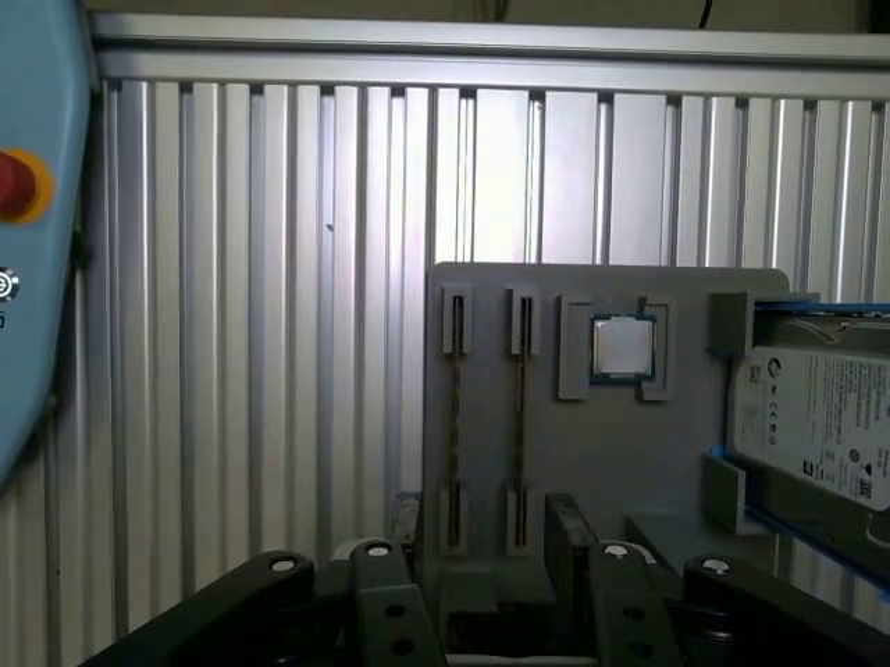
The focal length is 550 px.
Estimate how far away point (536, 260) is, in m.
0.315
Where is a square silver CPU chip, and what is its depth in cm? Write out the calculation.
Location: (622, 355)
Edges: (623, 316), (623, 381)
Span in pixels = 381 - 316 = 65 px
True span ≈ 3.6 cm
Distance = focal length * true span / span in pixels = 550 * 3.6 / 65 = 30.5 cm
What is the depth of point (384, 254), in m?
0.314
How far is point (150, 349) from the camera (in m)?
0.316
